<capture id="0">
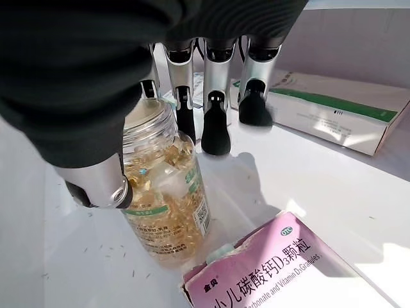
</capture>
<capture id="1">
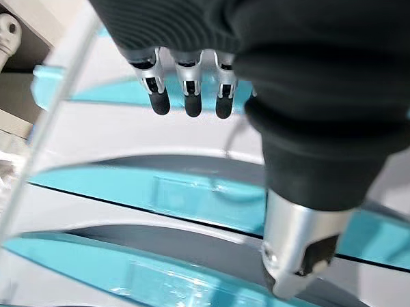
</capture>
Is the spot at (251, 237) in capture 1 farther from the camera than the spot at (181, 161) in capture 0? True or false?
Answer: True.
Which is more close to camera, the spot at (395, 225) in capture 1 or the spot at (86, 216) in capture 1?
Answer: spot at (395, 225) in capture 1
